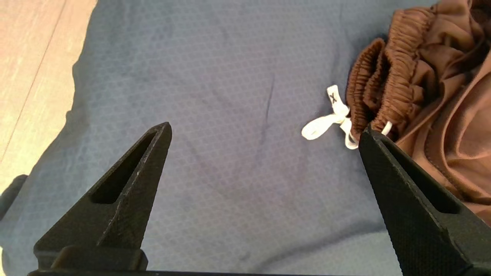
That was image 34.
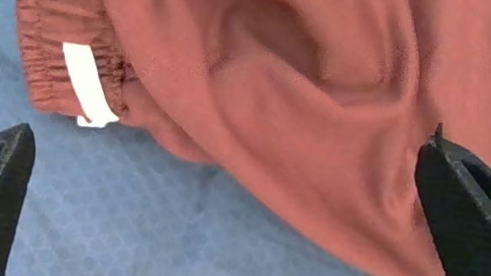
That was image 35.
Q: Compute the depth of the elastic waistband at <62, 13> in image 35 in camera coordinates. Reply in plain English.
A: The elastic waistband at <62, 13> in image 35 has a depth from the camera of 203 millimetres.
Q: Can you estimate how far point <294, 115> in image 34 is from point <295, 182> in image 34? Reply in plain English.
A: The actual distance between point <295, 182> in image 34 and point <294, 115> in image 34 is close to 74 millimetres.
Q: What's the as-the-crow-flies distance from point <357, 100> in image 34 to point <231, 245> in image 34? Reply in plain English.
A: The segment joining point <357, 100> in image 34 and point <231, 245> in image 34 has a length of 212 millimetres.
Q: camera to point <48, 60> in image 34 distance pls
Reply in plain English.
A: Point <48, 60> in image 34 appears at a camera distance of 720 millimetres.
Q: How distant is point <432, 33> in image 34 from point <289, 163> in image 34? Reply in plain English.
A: The distance from point <289, 163> in image 34 to point <432, 33> in image 34 is 208 millimetres.
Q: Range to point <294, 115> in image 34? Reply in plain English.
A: The picture puts point <294, 115> in image 34 at a depth of 275 millimetres.
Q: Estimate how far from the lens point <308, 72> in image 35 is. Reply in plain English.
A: As far as I can tell, point <308, 72> in image 35 is 226 millimetres from the camera.
